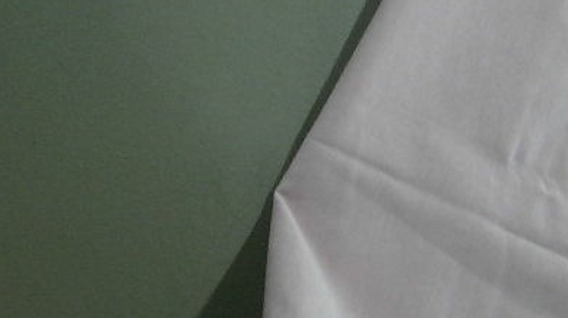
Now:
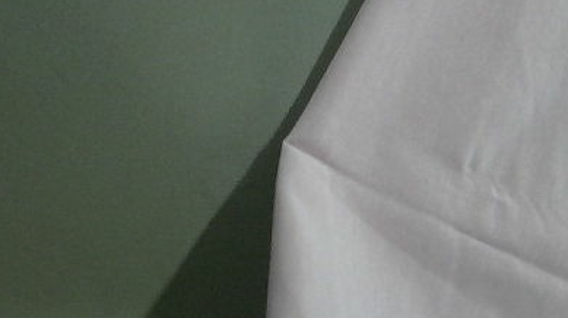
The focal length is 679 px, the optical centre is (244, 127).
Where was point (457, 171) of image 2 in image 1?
[501, 164]
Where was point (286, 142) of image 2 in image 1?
[309, 136]
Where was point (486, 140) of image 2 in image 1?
[532, 129]
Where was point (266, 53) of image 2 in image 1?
[287, 35]
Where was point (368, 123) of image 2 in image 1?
[401, 111]
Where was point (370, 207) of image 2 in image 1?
[405, 205]
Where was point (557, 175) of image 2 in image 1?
out of view
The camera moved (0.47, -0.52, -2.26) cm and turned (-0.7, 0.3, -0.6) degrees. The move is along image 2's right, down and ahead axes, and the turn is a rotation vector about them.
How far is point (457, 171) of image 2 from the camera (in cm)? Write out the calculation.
In image 1: (501, 164)
Lens distortion: small
Corrected for the turn = (501, 164) rotated by (0.7, -0.3, 0.6) degrees = (496, 158)
Shift in x = 496 − 457 = 39 px
Pixels from centre = 496 − 244 = 252 px
Depth = (focal length × move right − pixels from centre × move ahead) / shift = (679 × 0.47 − 252 × (-2.26)) / 39 = (319.13 − (-569.52)) / 39 = 888.65 / 39 = 22.8 cm
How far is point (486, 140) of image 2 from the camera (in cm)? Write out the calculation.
In image 1: (532, 129)
Lens distortion: small
Corrected for the turn = (532, 129) rotated by (0.7, -0.3, 0.6) degrees = (528, 124)
Shift in x = 528 − 486 = 42 px
Pixels from centre = 528 − 244 = 284 px
Depth = (focal length × move right − pixels from centre × move ahead) / shift = (679 × 0.47 − 284 × (-2.26)) / 42 = (319.13 − (-641.84)) / 42 = 960.97 / 42 = 22.9 cm
